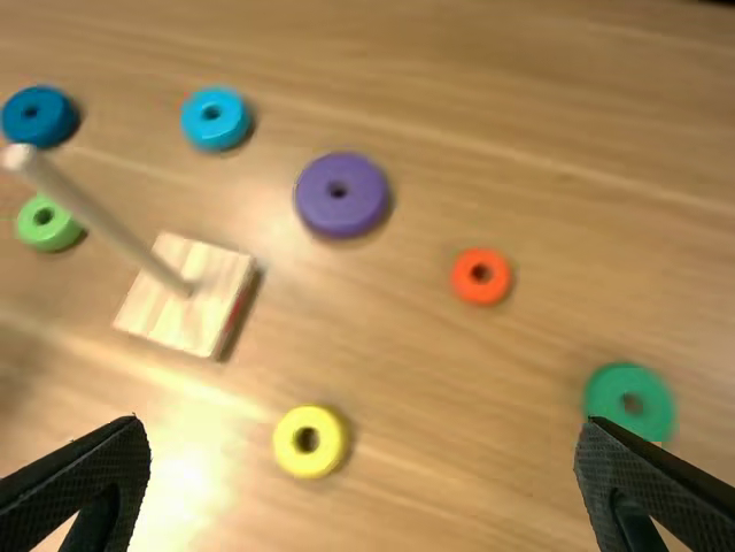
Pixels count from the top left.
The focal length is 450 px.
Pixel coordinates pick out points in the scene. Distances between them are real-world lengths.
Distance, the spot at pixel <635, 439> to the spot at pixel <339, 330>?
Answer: 27.6 centimetres
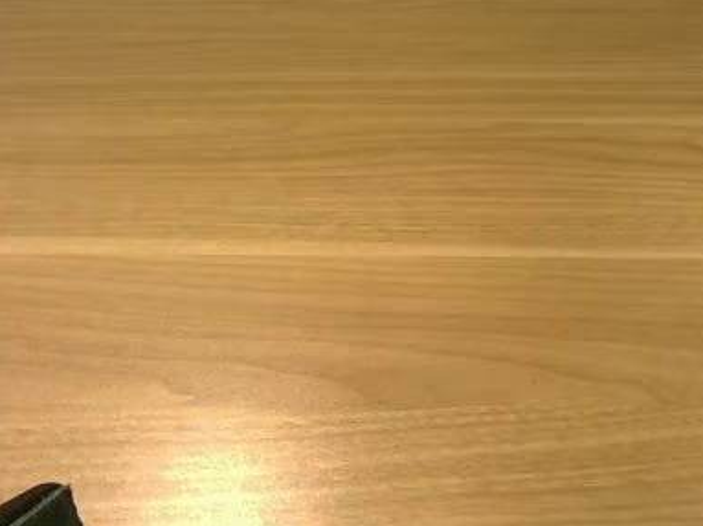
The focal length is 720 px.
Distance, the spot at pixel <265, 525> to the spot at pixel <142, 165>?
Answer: 20.6 centimetres
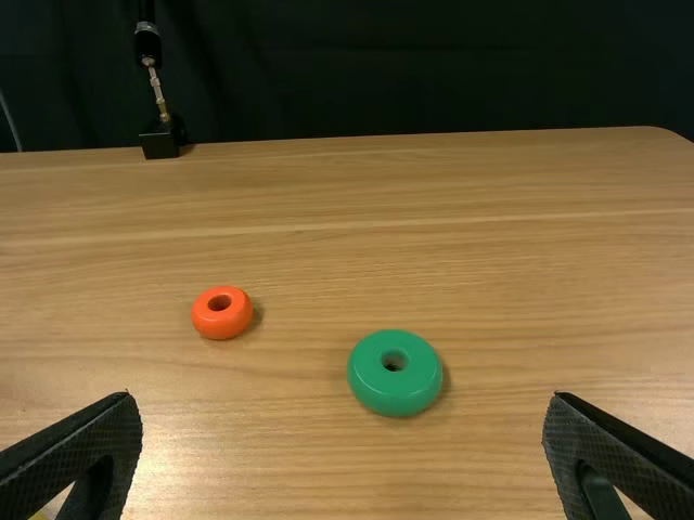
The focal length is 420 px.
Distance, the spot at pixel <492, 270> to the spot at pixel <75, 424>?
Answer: 33.2 centimetres
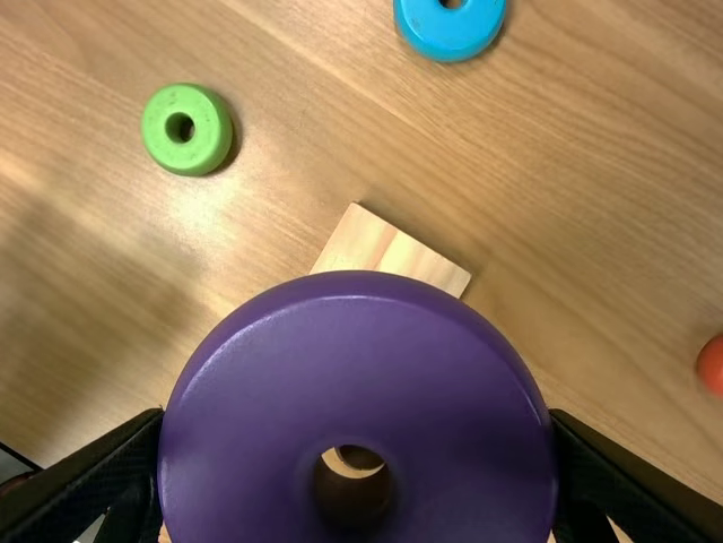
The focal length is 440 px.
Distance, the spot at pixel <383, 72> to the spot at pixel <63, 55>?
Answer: 19.8 centimetres
